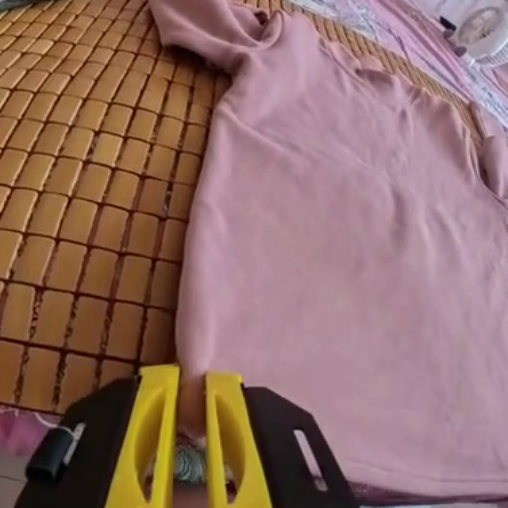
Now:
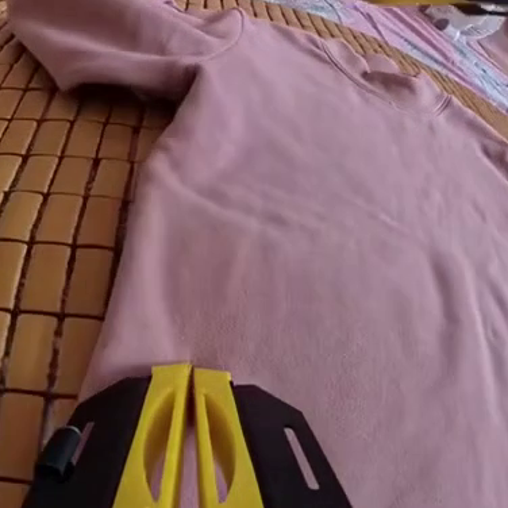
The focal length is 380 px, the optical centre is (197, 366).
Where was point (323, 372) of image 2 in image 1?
[358, 223]
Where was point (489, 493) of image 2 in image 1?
[453, 321]
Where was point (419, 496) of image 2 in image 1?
[410, 300]
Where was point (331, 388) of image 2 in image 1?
[362, 231]
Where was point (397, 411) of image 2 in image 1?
[397, 254]
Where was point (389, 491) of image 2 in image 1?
[393, 289]
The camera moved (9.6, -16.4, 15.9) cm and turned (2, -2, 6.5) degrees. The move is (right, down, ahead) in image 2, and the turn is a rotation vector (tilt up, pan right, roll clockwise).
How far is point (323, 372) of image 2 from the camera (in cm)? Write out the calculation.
Match in image 1: (358, 223)
Lens distortion: too large to triangulate
Depth by eye ≈ 21.2 cm
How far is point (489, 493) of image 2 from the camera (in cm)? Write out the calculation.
Match in image 1: (453, 321)
Lens distortion: too large to triangulate
Depth by eye ≈ 21.5 cm
